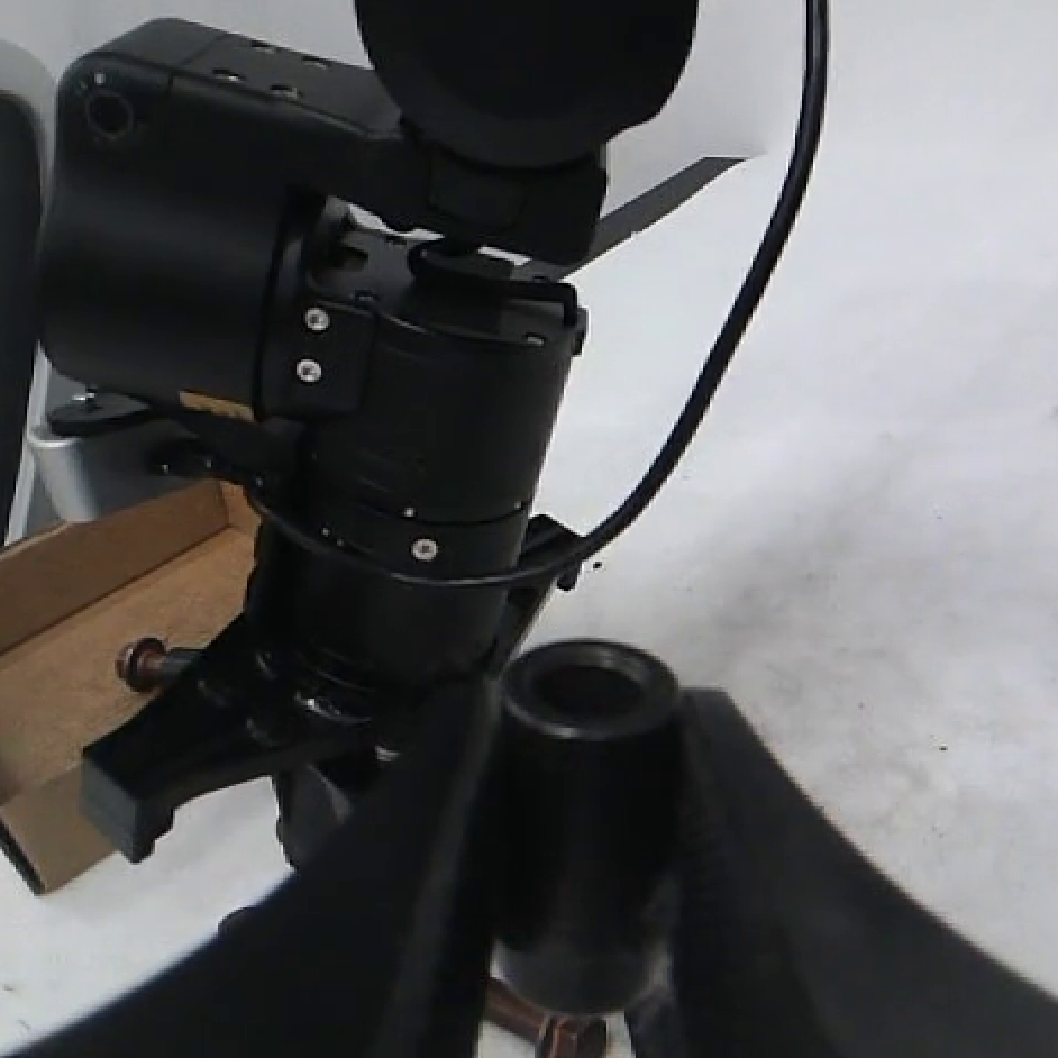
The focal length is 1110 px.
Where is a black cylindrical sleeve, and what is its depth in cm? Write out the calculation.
Pixel: (585, 758)
Endpoints: (586, 1014), (593, 643)
Apparent span = √((593 − 586)² + (1014 − 643)²) = 371 px
True span ≈ 3.7 cm
Depth = focal length × true span / apparent span = 1110 × 3.7 / 371 = 11.1 cm
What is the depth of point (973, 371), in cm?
51.4
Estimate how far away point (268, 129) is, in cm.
21.5
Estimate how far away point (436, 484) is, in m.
0.242
